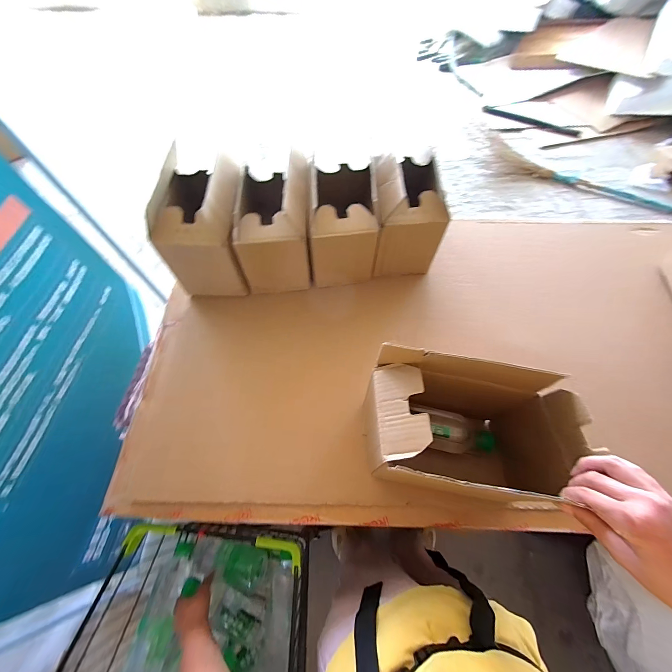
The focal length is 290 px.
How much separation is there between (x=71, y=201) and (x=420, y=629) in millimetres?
991

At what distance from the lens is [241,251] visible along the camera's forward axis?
521 mm

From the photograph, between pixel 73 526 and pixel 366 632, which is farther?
pixel 73 526

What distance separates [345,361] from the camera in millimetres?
751

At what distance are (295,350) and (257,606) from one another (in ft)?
1.95

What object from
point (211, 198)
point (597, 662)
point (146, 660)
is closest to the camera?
point (211, 198)

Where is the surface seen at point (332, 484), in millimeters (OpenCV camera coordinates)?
(-8, 337, 650)

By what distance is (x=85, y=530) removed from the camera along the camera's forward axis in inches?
29.75

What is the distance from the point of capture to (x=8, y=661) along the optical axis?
837mm

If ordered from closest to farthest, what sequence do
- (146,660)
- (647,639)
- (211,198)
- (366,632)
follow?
1. (366,632)
2. (211,198)
3. (146,660)
4. (647,639)

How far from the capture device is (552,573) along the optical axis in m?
1.01

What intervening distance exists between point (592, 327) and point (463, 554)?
2.934 feet

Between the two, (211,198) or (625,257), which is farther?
(625,257)

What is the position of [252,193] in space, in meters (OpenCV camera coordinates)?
(-0.187, -0.318, 0.636)

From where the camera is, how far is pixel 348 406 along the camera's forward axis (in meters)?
0.73

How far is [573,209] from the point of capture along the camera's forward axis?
1.81 m

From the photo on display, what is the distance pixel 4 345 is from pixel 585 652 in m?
1.81

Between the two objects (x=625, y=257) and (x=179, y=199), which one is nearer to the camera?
(x=179, y=199)

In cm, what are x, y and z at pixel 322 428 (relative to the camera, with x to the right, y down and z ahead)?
(-3.4, 23.1, 71.0)

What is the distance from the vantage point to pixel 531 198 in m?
1.89

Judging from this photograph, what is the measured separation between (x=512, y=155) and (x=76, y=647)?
2776mm

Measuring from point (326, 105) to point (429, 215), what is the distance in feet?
6.48

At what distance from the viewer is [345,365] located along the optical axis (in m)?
0.75
